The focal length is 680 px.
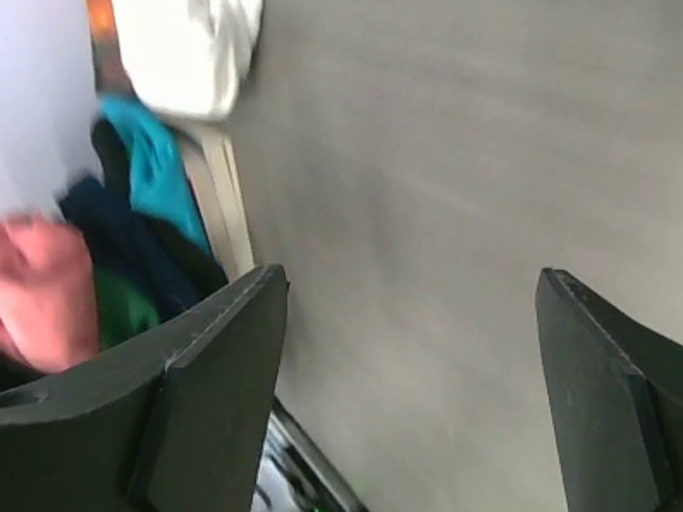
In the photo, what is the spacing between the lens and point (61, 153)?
2.355 feet

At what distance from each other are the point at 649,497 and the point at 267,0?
390 millimetres

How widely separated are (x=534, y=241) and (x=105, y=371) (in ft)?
0.69

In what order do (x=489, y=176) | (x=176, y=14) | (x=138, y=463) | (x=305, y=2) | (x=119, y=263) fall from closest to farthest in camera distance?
(x=138, y=463), (x=489, y=176), (x=305, y=2), (x=176, y=14), (x=119, y=263)

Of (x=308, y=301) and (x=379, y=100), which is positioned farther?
(x=308, y=301)

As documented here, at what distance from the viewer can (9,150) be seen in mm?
693

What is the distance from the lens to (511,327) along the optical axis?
0.30 metres

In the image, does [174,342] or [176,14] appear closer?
[174,342]

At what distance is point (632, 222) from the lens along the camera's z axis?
21.7cm

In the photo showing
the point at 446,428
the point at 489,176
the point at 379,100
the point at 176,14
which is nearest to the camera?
the point at 489,176

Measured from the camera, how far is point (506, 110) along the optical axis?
0.25 meters

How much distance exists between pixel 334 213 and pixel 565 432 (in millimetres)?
321

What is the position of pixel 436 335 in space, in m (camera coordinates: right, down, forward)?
(0.052, 0.043, 0.369)

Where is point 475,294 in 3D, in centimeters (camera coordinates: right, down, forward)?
(6.4, 1.8, 31.9)

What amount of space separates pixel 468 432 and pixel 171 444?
310 mm

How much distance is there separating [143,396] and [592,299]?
0.07 metres

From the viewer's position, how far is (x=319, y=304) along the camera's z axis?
511 millimetres

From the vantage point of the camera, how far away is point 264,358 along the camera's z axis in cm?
13.2

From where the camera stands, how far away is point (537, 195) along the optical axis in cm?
25.5

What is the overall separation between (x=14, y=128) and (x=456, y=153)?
546 mm

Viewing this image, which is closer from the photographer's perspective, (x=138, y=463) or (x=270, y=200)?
(x=138, y=463)

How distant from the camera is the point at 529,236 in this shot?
26.8 cm

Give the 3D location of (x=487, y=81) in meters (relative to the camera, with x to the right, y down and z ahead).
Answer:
(0.058, -0.069, 0.257)
